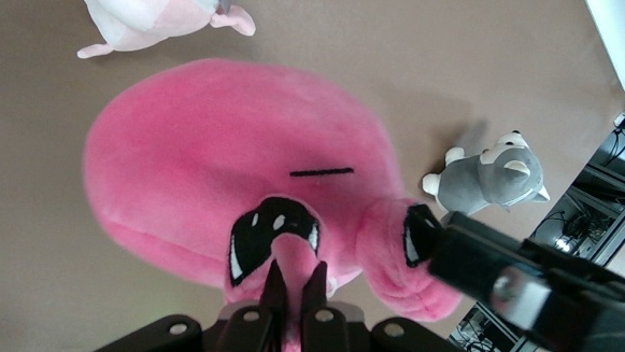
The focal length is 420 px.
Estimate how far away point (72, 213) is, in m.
0.507
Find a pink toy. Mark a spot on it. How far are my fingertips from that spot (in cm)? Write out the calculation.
Where the fingertips would meet: pixel (297, 300), depth ≈ 16.4 cm
Pink toy: pixel (226, 167), depth ≈ 20.5 cm
Ahead = object depth − fingertip depth = 20.5 − 16.4 = 4.1 cm
Right of the fingertips ≈ -3.7 cm
Down from the fingertips ≈ -5.0 cm
Distance = √(ahead² + right² + down²) = √(4.1² + (-3.7)² + (-5.0)²) = 7.4 cm
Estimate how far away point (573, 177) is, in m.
1.110
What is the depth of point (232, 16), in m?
0.358
